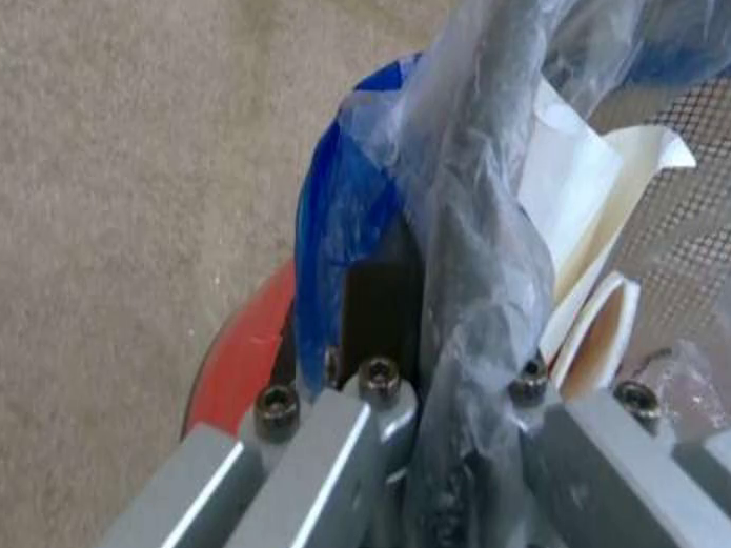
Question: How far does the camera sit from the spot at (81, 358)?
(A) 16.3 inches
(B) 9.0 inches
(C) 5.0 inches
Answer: (A) 16.3 inches

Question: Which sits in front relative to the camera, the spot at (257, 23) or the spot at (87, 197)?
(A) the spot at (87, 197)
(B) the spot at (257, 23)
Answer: (A) the spot at (87, 197)

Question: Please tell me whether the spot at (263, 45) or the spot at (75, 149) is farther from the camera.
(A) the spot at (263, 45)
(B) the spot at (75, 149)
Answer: (A) the spot at (263, 45)

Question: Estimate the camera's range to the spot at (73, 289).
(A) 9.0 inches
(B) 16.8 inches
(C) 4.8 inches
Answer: (B) 16.8 inches

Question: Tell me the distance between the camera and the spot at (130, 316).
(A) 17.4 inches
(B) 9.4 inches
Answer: (A) 17.4 inches

